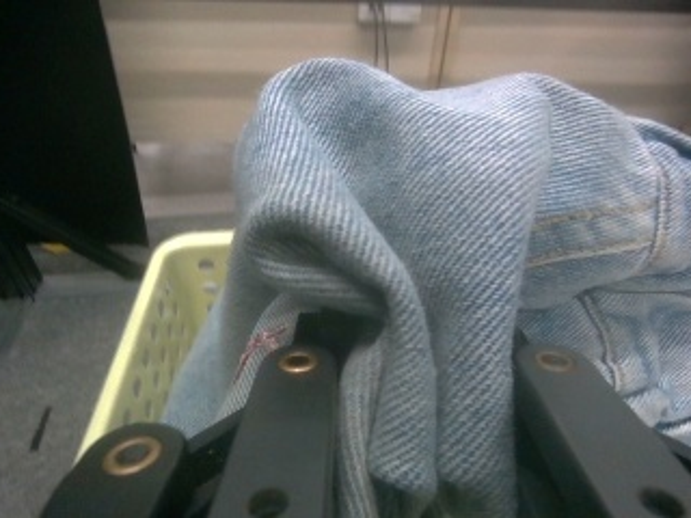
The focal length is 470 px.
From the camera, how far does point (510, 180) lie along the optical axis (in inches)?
2.77

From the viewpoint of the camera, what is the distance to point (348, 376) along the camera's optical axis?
0.074 meters

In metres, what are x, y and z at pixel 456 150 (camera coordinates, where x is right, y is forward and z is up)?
(0.017, 0.071, 0.017)

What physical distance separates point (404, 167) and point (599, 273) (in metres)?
0.045

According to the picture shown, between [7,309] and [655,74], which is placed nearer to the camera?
[7,309]

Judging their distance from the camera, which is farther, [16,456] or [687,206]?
[16,456]

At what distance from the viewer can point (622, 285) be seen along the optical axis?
9.2cm

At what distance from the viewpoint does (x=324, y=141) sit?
3.18 inches

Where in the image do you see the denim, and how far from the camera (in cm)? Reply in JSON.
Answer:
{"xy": [458, 216], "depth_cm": 6.9}

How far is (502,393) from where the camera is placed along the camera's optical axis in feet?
0.226

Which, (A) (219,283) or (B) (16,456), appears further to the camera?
(B) (16,456)

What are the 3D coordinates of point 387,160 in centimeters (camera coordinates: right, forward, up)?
(0.7, 7.6, 1.6)

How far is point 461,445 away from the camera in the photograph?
0.069 meters

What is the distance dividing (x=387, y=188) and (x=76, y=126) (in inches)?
45.25

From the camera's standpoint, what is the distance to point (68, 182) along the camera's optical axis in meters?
1.120

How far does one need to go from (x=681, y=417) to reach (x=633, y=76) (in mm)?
1776

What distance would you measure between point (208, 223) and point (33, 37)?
2.224ft

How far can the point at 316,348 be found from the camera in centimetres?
7.5
